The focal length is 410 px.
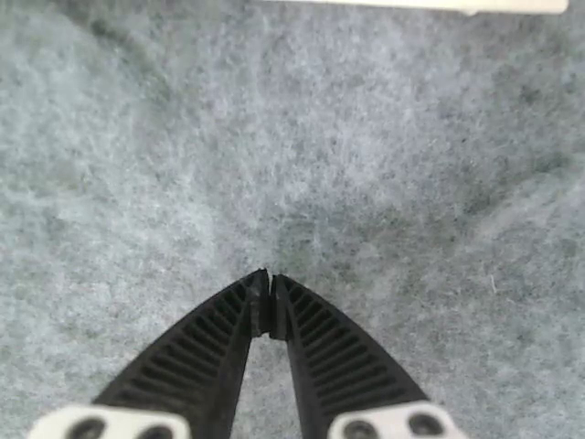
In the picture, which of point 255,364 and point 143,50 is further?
point 255,364

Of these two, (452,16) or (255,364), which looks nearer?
(452,16)

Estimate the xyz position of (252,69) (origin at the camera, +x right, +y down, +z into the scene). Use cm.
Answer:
(-1.3, -4.0, 11.0)

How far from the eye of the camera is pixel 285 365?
0.131 meters

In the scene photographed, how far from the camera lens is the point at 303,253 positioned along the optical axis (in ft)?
0.407

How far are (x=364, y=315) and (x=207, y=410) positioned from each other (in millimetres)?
65

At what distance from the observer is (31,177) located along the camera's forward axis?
0.113m

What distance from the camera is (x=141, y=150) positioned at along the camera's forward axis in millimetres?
113

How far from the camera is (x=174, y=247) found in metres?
0.121

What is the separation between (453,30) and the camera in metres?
0.111

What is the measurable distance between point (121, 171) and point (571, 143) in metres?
0.129

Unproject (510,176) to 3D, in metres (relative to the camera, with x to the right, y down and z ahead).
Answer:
(0.062, -0.013, 0.122)

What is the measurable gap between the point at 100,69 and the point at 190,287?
65mm

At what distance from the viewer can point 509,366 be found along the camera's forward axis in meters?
0.139

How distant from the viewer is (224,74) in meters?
0.110

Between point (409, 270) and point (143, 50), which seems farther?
point (409, 270)

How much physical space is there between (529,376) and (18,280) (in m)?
0.166

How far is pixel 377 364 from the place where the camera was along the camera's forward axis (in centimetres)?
8.8

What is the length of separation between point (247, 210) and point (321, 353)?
0.047m

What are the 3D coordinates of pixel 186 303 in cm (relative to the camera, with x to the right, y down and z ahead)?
(-3.5, 2.5, 12.6)

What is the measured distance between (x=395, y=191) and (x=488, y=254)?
0.036 meters
